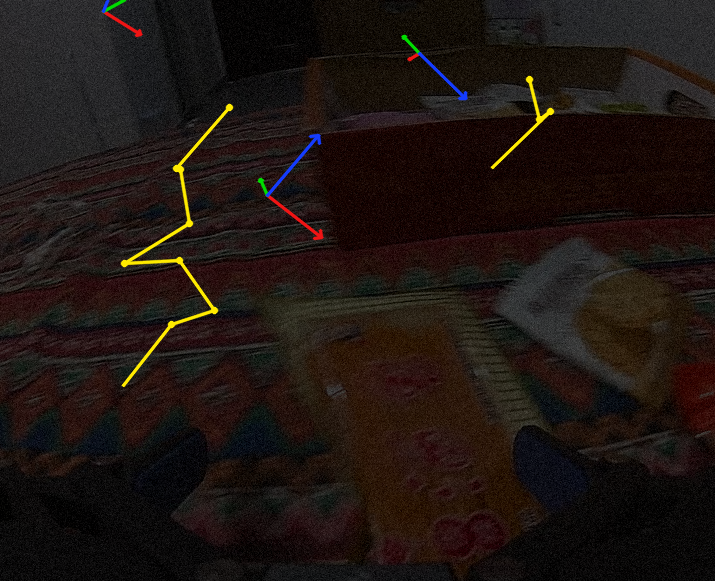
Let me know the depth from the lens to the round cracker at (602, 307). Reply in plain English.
It's about 17.9 cm away.
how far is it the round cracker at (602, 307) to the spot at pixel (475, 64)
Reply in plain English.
roughly 31.3 cm
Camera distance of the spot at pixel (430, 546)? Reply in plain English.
The depth is 11.9 cm.
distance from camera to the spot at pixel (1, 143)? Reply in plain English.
It's about 223.8 cm away.
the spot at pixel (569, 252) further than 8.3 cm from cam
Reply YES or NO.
YES
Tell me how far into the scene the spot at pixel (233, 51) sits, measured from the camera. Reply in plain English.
Roughly 407.6 cm.
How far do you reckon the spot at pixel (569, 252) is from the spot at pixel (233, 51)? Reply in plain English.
Approximately 466.0 cm.
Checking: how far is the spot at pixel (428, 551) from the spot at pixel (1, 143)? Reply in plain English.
319.5 cm or so.
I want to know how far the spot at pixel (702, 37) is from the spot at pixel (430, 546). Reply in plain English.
The distance is about 120.8 cm.
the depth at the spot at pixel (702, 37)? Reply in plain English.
The camera is 77.8 cm from the spot at pixel (702, 37).
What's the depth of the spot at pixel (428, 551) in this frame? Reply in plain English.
Its depth is about 11.8 cm.
